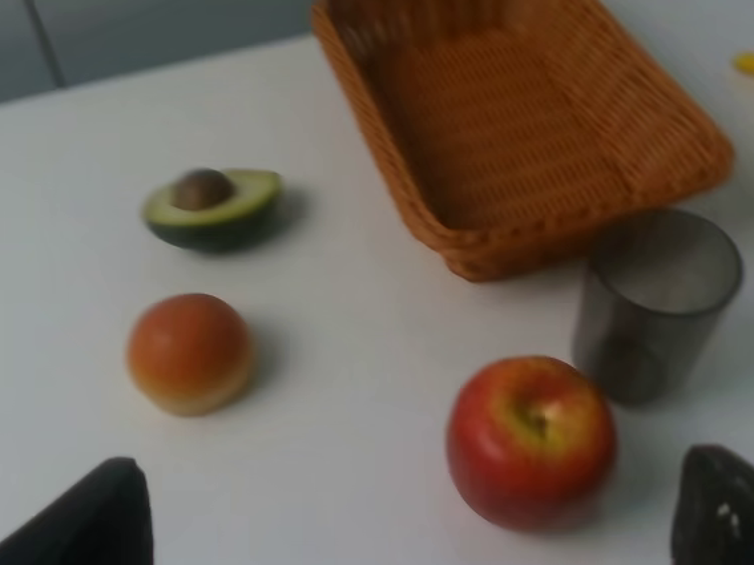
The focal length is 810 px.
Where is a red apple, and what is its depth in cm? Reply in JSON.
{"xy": [531, 439], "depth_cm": 36.1}
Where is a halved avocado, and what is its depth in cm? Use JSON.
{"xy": [212, 205], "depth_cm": 50.4}
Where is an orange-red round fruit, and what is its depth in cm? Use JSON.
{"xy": [190, 351], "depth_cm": 42.5}
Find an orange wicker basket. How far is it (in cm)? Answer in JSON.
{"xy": [694, 137], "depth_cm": 49.4}
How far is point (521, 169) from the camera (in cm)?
55.2
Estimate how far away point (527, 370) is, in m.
0.38
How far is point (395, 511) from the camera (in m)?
0.41
